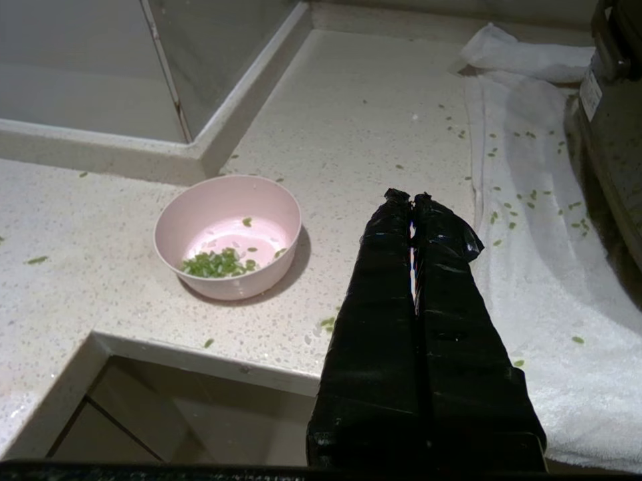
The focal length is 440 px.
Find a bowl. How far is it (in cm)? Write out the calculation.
Pixel: (235, 212)
Opposite edges: (184, 282), (280, 185)
Apparent size = √((280 − 184)² + (282 − 185)²) = 136 px
Actual size ≈ 11.8 cm
Distance = focal length × actual size ÷ apparent size = 440 × 11.8 ÷ 136 = 38.2 cm
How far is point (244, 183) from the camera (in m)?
0.40
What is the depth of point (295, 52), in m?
0.65
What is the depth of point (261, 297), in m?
0.36
